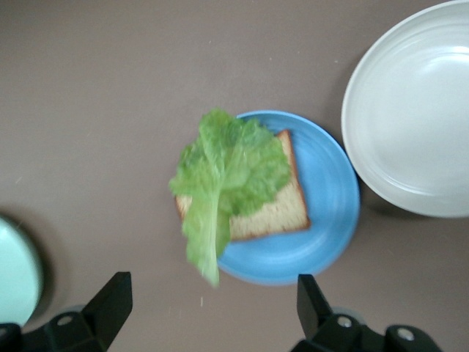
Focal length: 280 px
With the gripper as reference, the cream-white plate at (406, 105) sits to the right.
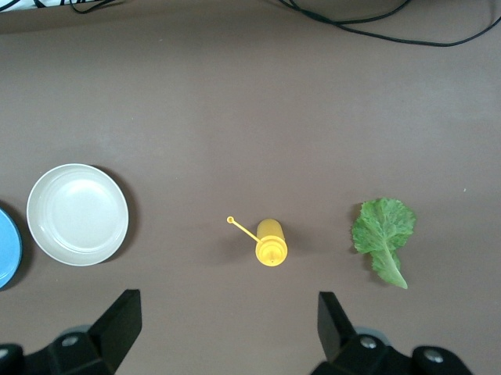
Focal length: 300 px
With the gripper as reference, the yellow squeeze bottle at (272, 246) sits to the right.
